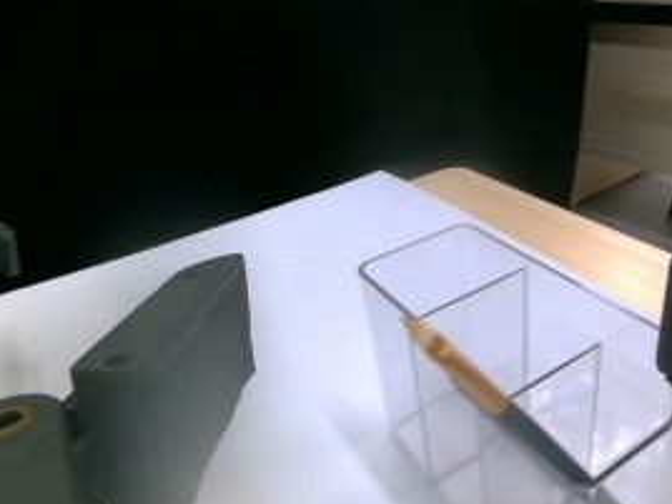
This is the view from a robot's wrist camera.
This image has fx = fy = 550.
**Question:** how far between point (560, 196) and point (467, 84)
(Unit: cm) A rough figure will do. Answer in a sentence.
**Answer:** distance from point (560, 196) to point (467, 84) is roughly 39 centimeters

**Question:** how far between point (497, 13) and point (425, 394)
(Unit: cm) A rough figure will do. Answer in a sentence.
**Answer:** distance from point (497, 13) to point (425, 394) is roughly 120 centimeters

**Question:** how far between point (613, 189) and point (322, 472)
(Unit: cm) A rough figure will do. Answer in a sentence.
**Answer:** distance from point (613, 189) to point (322, 472) is roughly 193 centimeters

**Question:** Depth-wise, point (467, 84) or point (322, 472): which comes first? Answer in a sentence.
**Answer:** In the depth comparison of point (467, 84) and point (322, 472), the closer one is point (322, 472).

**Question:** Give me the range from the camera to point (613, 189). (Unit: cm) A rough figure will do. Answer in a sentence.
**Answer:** Relative to the camera, point (613, 189) sits at a depth of 187 centimeters.

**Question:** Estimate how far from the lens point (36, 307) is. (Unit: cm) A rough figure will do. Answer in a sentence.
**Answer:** By my estimate, point (36, 307) is 47 centimeters from the camera.

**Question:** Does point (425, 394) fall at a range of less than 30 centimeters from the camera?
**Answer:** Yep.

